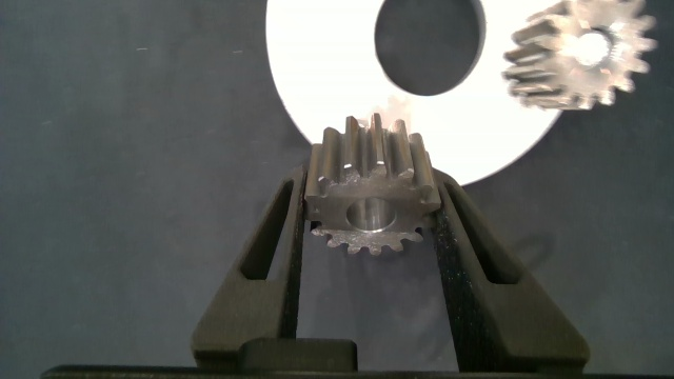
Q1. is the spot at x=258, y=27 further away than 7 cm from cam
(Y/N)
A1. Y

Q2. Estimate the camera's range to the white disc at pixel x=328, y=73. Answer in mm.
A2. 152 mm

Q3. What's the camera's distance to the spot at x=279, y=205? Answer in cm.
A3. 10.0 cm

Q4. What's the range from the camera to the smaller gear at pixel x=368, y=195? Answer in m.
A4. 0.101 m

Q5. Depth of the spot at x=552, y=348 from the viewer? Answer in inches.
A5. 2.5 in

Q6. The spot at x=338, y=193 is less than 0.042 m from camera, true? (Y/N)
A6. N

